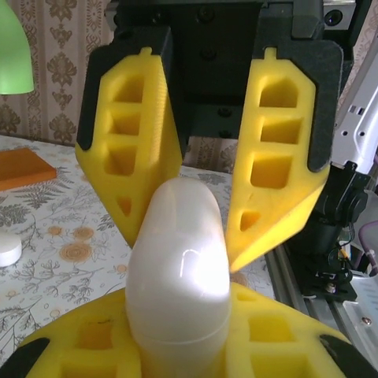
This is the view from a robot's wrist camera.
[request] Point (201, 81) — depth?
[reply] Approx. 13 cm.
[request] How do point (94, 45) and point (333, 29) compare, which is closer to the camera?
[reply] Point (333, 29).
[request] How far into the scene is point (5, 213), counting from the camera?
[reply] Approx. 44 cm.
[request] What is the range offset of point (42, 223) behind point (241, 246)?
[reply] Approx. 35 cm.
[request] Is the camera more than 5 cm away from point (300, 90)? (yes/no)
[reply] Yes.
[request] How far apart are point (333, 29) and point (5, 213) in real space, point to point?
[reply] Approx. 46 cm.
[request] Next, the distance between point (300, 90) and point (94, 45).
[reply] Approx. 67 cm.
